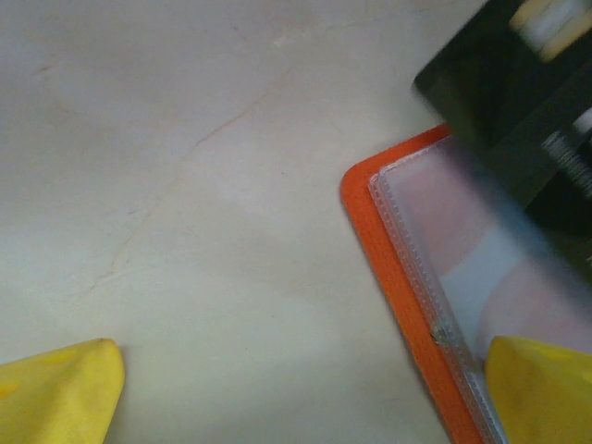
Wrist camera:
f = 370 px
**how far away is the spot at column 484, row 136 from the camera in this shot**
0.083 meters, roughly.

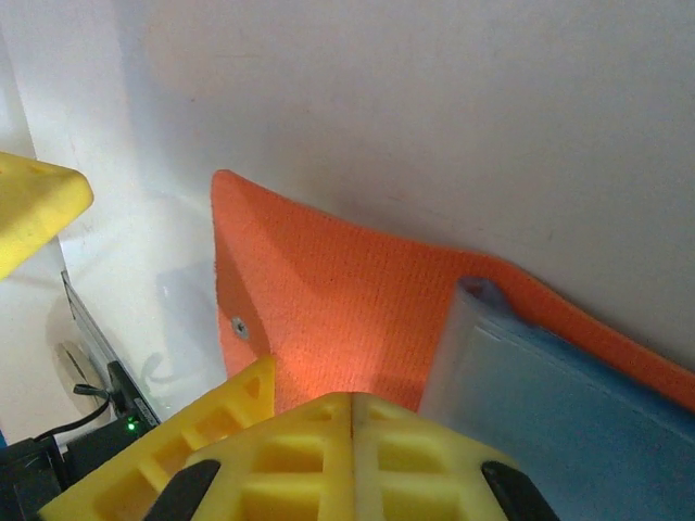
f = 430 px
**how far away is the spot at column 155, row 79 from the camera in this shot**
0.184 meters, roughly.

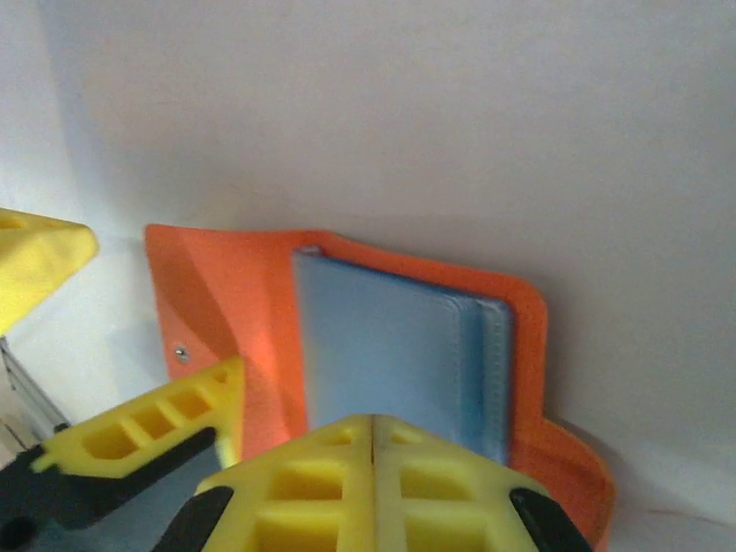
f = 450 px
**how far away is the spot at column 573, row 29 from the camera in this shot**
0.079 meters, roughly.

